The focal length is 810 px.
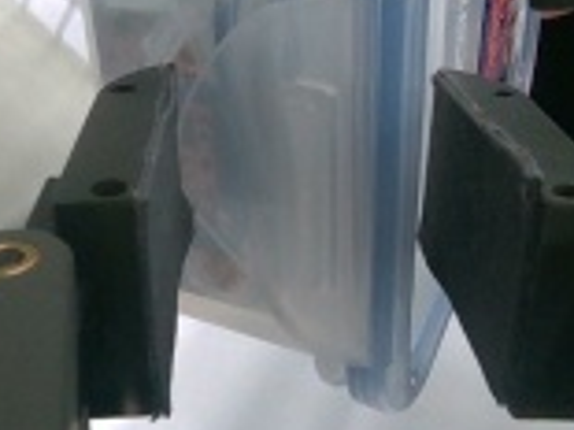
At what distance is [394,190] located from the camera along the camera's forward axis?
0.115 m

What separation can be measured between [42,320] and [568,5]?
15.2cm

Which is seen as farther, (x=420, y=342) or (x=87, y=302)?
(x=420, y=342)

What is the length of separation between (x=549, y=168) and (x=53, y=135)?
1.079ft

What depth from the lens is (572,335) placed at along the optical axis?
8.5 centimetres

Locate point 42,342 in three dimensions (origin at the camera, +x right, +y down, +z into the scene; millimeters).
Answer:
(-19, 10, 64)

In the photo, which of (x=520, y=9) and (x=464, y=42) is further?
(x=520, y=9)

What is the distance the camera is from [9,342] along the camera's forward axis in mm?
64

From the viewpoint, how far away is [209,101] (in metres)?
0.127

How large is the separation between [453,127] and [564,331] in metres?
0.029

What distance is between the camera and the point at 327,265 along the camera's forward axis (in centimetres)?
13.3

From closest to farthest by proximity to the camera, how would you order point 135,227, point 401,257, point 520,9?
point 135,227
point 401,257
point 520,9

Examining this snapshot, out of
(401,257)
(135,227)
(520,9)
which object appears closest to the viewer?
(135,227)

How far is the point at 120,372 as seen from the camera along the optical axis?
0.086 m

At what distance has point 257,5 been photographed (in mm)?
111

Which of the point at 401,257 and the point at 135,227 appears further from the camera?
the point at 401,257

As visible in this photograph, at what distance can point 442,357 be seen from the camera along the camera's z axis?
45.1cm

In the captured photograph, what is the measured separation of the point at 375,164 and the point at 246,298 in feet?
0.150

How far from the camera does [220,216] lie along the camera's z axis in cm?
14.1

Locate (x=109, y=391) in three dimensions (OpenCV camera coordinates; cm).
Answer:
(-1.9, 1.9, 8.8)

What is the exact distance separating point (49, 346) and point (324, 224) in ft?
0.225

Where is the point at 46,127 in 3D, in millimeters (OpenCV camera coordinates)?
(-116, -42, 380)
